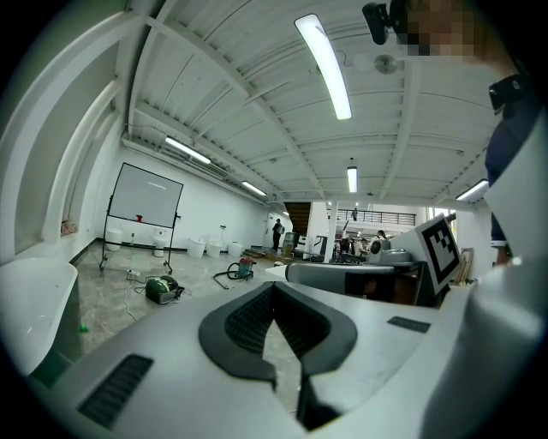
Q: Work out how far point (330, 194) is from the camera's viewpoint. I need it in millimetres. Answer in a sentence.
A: The depth of point (330, 194) is 4580 mm.
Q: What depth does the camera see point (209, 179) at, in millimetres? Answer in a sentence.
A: Point (209, 179) sits 4035 mm from the camera.
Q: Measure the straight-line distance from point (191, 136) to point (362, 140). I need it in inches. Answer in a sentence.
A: In the real scene, point (191, 136) and point (362, 140) are separated by 136.2 in, point to point.
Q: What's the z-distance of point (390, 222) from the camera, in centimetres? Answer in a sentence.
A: The camera sees point (390, 222) at a depth of 650.8 cm.
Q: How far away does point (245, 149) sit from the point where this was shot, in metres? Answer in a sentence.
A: Along the camera's viewing axis, point (245, 149) is 2.935 m out.
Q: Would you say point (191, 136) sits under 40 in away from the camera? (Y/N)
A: N
